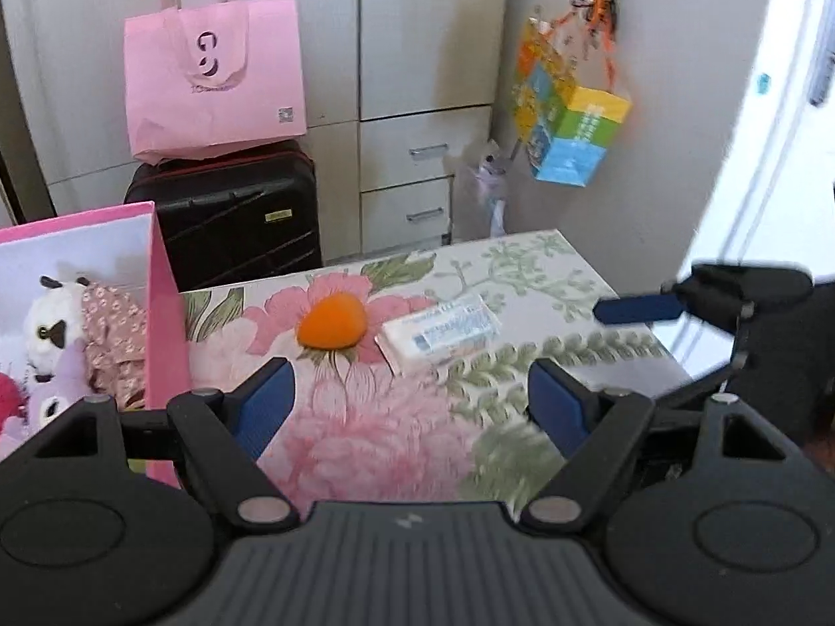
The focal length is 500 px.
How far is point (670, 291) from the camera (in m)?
0.25
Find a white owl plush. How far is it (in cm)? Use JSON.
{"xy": [49, 320], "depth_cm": 27.7}
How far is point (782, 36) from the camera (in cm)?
46.9
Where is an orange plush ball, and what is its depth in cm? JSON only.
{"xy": [333, 324], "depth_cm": 35.7}
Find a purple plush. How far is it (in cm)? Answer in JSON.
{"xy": [59, 396], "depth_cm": 25.3}
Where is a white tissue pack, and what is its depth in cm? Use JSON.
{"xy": [441, 336], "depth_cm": 36.0}
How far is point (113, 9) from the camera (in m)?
0.71
